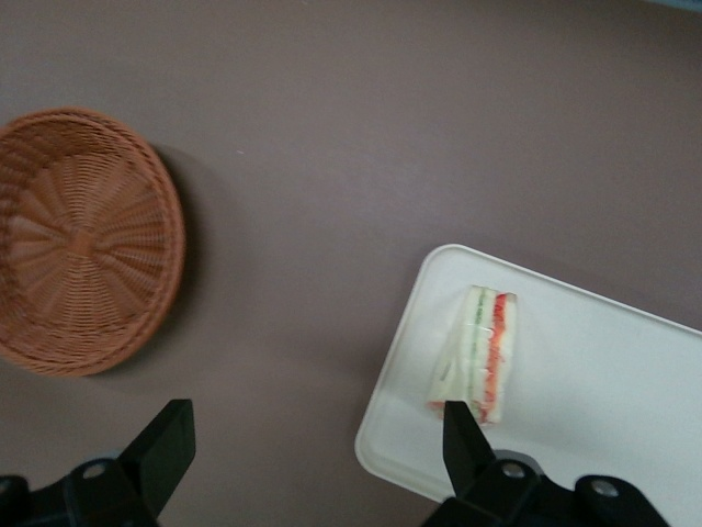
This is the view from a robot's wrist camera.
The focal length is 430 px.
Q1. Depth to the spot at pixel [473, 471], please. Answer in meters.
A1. Estimated at 0.112 m.

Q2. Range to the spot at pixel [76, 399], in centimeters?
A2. Around 51.8 cm.

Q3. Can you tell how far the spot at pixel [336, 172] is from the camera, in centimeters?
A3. 47.3 cm.

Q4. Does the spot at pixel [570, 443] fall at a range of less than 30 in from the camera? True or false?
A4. True

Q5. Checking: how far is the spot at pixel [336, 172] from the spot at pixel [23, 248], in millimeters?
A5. Estimated: 392 mm.

